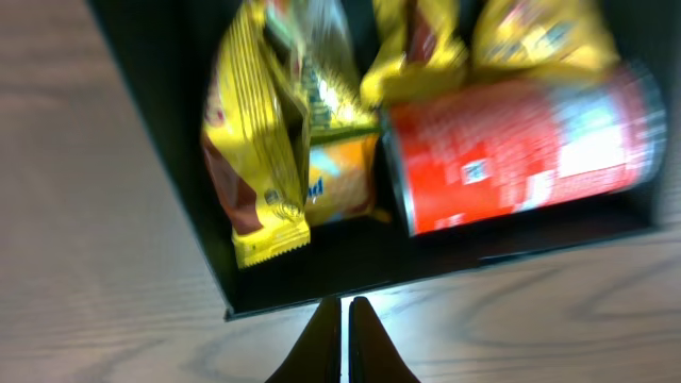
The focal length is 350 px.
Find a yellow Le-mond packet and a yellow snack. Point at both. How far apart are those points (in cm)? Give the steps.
Yellow Le-mond packet: at (259, 177), depth ≈ 15.4 cm
Yellow snack: at (545, 36), depth ≈ 14.3 cm
Offset in the image plane ≈ 13.5 cm
Depth offset = 15.4 − 14.3 = 1.1 cm
Total distance = √(offset in the image plane² + depth offset²) = √(13.5² + 1.1²) = 13.5 cm
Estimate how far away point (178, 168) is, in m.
0.14
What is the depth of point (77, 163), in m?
0.21
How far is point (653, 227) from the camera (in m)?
0.15
